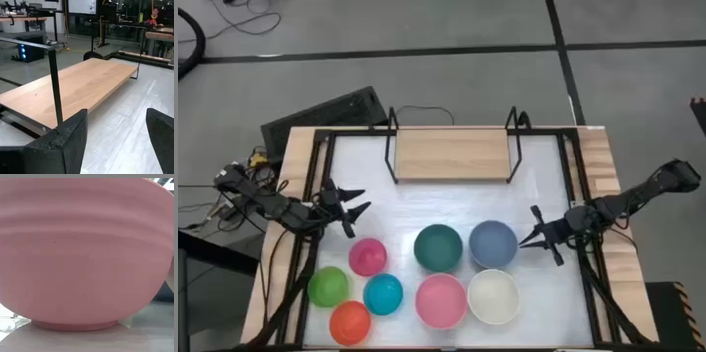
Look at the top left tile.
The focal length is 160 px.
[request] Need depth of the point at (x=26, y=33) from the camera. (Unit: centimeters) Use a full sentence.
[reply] Looking through the camera, the point at (x=26, y=33) is about 324.7 cm away.
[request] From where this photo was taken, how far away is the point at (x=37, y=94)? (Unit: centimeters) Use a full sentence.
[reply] The distance between the lens and the point at (x=37, y=94) is 36.5 cm.
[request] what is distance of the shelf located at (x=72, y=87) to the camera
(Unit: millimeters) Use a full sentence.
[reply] In this image, the depth of the shelf located at (x=72, y=87) is roughly 401 mm.
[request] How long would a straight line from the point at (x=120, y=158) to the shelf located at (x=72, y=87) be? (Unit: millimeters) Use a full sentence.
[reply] From the point at (x=120, y=158) to the shelf located at (x=72, y=87) it is 207 mm.
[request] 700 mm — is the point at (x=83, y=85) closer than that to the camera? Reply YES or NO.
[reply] YES
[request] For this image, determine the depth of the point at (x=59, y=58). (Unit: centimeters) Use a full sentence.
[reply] In this image, the depth of the point at (x=59, y=58) is roughly 354.0 cm.
